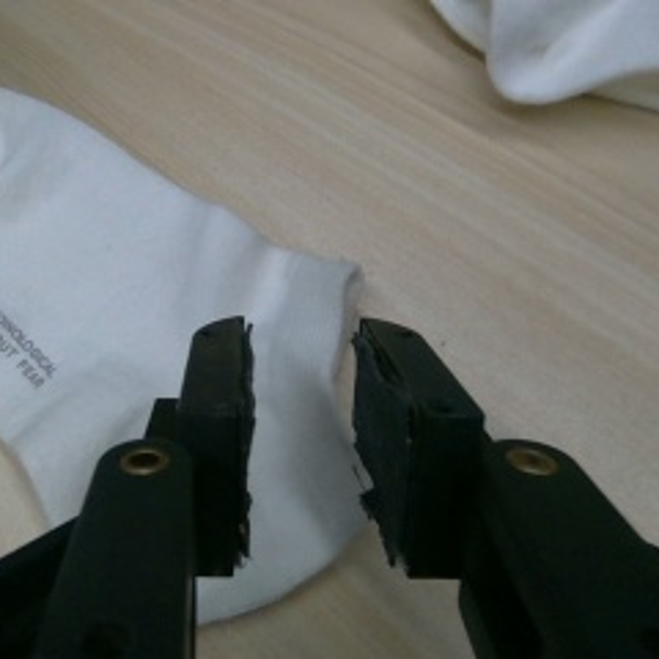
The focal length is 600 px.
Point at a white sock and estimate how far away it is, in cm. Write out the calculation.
Pixel: (42, 264)
Endpoints: (23, 463), (170, 184)
Span in the image = √((170 − 23)² + (463 − 184)²) = 315 px
Actual span ≈ 8.4 cm
Depth = focal length × actual span / span in the image = 600 × 8.4 / 315 = 16.0 cm
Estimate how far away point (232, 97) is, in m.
0.185
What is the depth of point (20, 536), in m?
0.135
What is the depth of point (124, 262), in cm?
16.0
